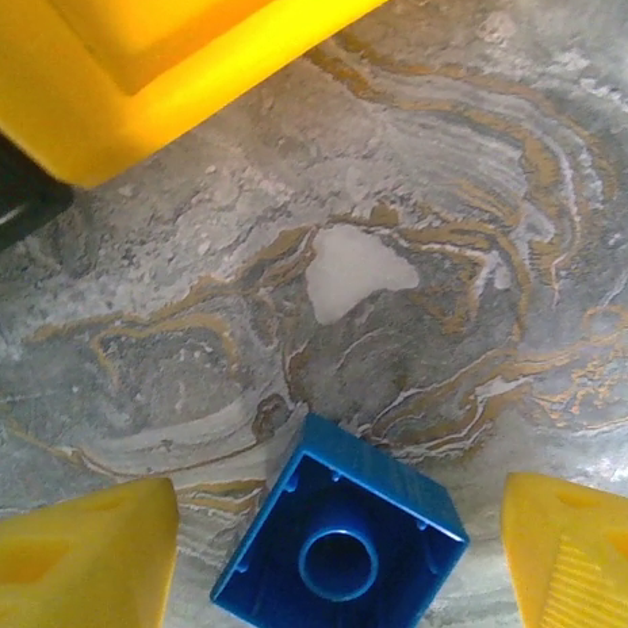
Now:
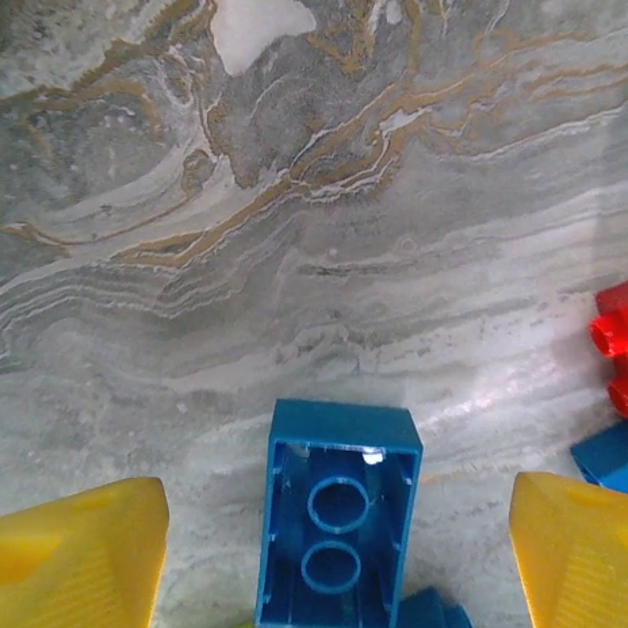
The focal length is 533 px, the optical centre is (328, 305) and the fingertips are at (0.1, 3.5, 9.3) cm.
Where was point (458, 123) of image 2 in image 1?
[560, 396]
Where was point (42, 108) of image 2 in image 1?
[116, 334]
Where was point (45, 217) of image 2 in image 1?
[99, 444]
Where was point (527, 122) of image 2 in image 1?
out of view
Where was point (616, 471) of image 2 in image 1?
out of view
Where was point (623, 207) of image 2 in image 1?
out of view
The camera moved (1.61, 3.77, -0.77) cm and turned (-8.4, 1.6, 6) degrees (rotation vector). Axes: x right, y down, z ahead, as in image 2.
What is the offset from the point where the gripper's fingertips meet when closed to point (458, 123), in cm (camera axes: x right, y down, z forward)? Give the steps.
Same point in image 1: (560, 396)
Lens distortion: small
Corrected for the turn = (560, 396) rotated by (8.4, -1.6, -6) degrees = (544, 293)
Disparity in y = 293 − 123 = 170 px
Pixels from centre = 293 − 305 = -12 px
Depth = (focal length × move down − pixels from centre × move ahead) ÷ disparity = (533 × 3.77 − (-12) × (-0.77)) ÷ 170 = (2009.41 − 9.24) ÷ 170 = 2000.17 ÷ 170 = 11.8 cm
Right of the camera = (x − centre x) × depth ÷ focal length = (458 − 328) × 11.8 ÷ 533 = 2.9 cm
Down from the camera = (y − centre y) × depth ÷ focal length = (123 − 305) × 11.8 ÷ 533 = -4.0 cm
Offset = (right, down, depth) − fingertips = (2.9, -4.0, 11.8) − (0.1, 3.5, 9.3) = (2.8, -7.5, 2.5) cm
Would closing now pinch that exact spot? no
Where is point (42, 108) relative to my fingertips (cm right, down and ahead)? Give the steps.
Same point in image 1: (116, 334)
Lens distortion: small
Corrected for the turn = (116, 334) rotated by (8.4, -1.6, -6) degrees = (99, 279)
Disparity in y = 279 − 108 = 171 px
Pixels from centre = 279 − 305 = -26 px
Depth = (focal length × move down − pixels from centre × move ahead) ÷ disparity = (533 × 3.77 − (-26) × (-0.77)) ÷ 171 = (2009.41 − 20.02) ÷ 171 = 1989.39 ÷ 171 = 11.6 cm
Right of the camera = (x − centre x) × depth ÷ focal length = (42 − 328) × 11.6 ÷ 533 = -6.2 cm
Down from the camera = (y − centre y) × depth ÷ focal length = (108 − 305) × 11.6 ÷ 533 = -4.3 cm
Offset = (right, down, depth) − fingertips = (-6.2, -4.3, 11.6) − (0.1, 3.5, 9.3) = (-6.3, -7.8, 2.3) cm
Would closing now pinch that exact spot? no
